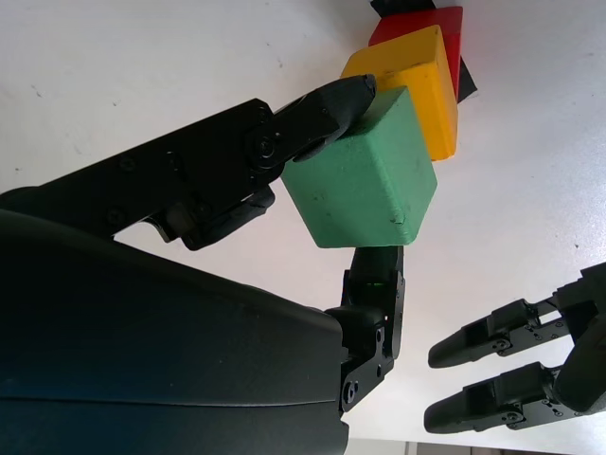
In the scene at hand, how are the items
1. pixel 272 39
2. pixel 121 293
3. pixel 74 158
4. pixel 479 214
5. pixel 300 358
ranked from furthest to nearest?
pixel 74 158 → pixel 479 214 → pixel 272 39 → pixel 300 358 → pixel 121 293

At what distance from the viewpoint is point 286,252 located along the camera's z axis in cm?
43.6

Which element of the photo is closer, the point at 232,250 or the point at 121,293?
the point at 121,293

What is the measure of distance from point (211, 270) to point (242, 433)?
0.46m

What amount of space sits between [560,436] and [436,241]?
393 mm

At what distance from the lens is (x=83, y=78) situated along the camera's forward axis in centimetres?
34.6

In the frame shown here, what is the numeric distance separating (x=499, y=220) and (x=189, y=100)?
28.6 cm

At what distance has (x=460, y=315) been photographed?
0.41 m

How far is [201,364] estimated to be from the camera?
63 millimetres

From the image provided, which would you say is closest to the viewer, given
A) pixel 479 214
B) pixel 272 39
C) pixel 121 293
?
pixel 121 293

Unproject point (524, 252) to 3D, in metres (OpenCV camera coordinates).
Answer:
(0.188, 0.021, 0.326)

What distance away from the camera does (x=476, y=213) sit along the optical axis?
315 millimetres

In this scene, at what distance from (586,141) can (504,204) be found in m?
0.07

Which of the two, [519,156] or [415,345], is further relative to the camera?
[415,345]

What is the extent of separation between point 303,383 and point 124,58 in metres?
0.34

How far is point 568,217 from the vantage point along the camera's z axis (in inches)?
11.40

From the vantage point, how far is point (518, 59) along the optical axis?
0.23 metres

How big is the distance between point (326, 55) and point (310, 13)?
0.03 m

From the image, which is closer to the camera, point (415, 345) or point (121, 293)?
point (121, 293)

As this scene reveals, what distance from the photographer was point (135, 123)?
0.37 meters

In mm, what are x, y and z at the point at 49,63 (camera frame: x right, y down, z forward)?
(-246, -155, 347)

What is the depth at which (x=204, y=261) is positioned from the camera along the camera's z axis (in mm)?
504

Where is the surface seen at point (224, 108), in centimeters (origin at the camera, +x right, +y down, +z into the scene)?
(-7.4, -10.3, 32.1)
